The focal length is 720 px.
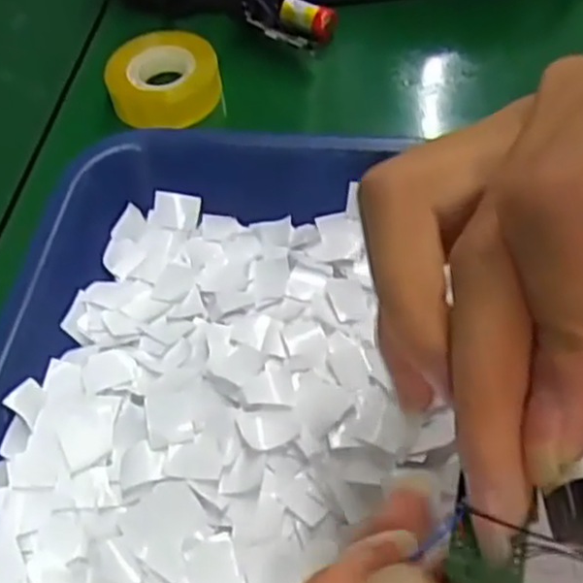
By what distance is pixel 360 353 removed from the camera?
0.26 metres

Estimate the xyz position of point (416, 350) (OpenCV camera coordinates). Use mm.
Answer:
(26, 12, 150)

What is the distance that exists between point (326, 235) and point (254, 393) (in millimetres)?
91

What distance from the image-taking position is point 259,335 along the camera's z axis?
26.0 cm

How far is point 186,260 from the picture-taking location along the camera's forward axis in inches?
11.90

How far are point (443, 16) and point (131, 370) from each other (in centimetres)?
29.7

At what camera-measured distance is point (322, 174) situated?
31.1 centimetres

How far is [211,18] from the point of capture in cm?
41.4

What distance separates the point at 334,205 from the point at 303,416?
0.11 meters

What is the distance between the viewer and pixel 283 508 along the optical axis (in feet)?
0.74

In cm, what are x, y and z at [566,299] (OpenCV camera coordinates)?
(4.6, 0.1, 12.3)

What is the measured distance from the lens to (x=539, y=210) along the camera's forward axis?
123 mm

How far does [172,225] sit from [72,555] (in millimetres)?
147

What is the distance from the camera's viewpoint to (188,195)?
31.9cm

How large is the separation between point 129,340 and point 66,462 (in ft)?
0.17

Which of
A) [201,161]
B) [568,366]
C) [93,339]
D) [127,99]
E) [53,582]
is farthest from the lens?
[127,99]

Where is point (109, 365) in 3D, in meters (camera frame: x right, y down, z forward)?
(-0.066, 0.027, 0.261)

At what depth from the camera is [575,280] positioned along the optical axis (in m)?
0.12

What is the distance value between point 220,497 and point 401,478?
57 mm

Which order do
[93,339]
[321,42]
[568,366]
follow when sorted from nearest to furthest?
[568,366] < [93,339] < [321,42]

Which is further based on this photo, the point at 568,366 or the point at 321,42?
the point at 321,42

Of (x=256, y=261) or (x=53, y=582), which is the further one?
(x=256, y=261)

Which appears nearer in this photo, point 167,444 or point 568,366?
point 568,366
